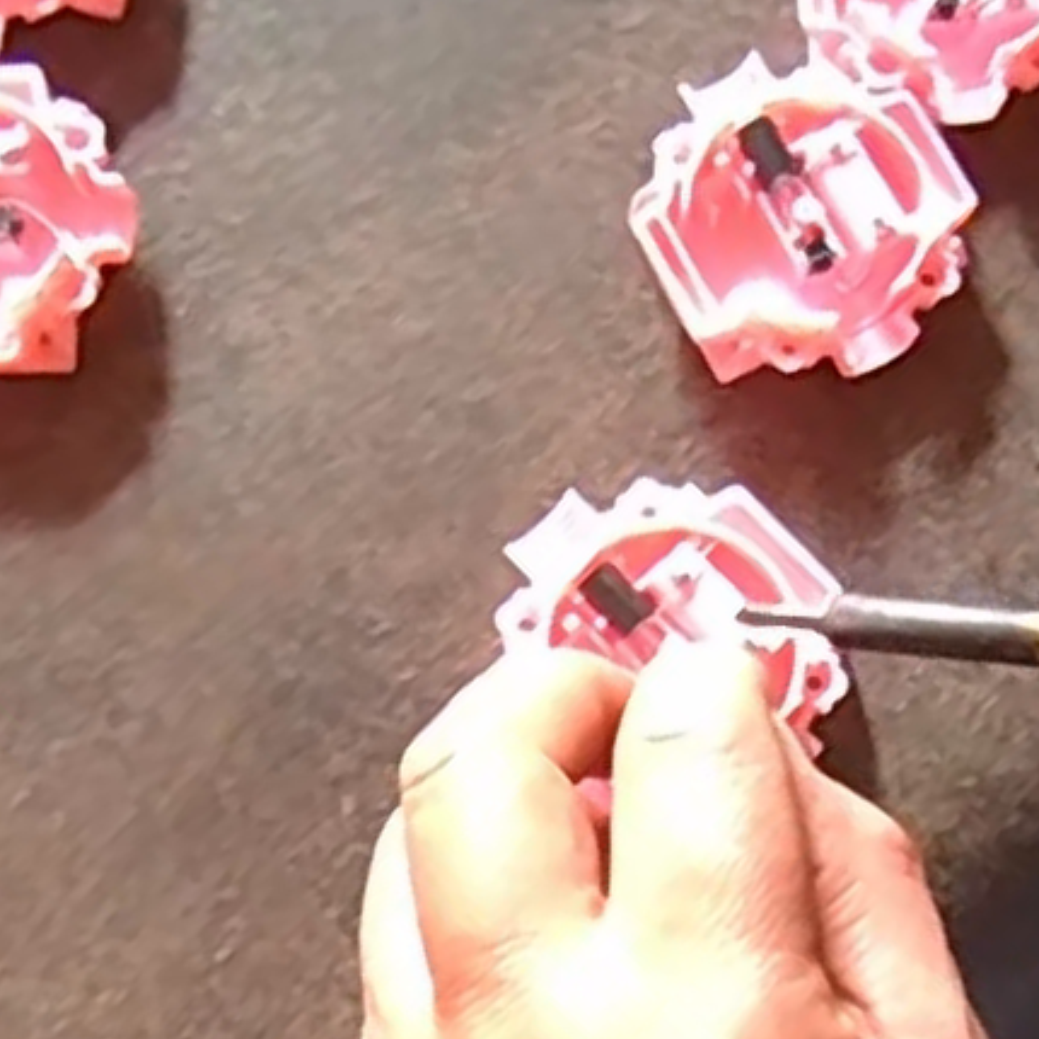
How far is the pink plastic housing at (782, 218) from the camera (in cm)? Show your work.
Opposite edges: (628, 211), (976, 211)
True size ≈ 5.9 cm
Size in the image = 976 − 628 = 348 px
Focal length ≈ 1620 px
Distance = focal length × true size / size in the image = 1620 × 5.9 / 348 = 27.5 cm
